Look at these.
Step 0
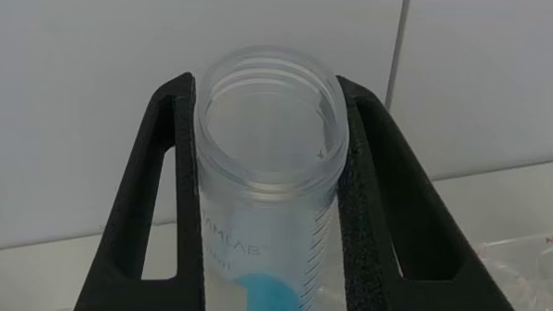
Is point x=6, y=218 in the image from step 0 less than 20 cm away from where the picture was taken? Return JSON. {"value": false}
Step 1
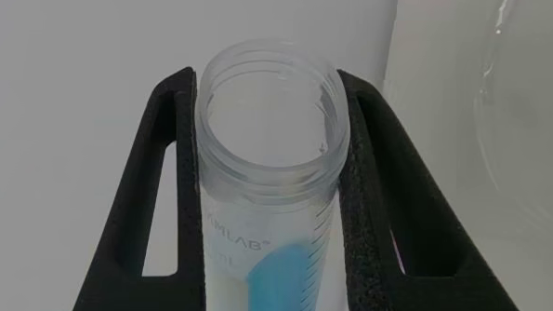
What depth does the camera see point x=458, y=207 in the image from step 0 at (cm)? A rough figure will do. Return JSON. {"value_cm": 39}
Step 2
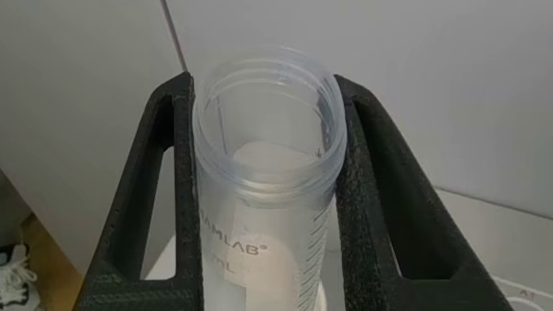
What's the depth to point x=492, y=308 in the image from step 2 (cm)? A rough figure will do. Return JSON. {"value_cm": 8}
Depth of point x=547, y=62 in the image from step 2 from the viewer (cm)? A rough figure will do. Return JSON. {"value_cm": 32}
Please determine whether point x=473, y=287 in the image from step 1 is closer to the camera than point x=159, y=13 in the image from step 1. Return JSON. {"value": true}
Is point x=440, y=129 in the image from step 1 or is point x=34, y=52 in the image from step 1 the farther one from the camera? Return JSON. {"value": "point x=440, y=129 in the image from step 1"}
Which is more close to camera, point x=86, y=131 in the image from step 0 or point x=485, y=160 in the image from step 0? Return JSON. {"value": "point x=86, y=131 in the image from step 0"}
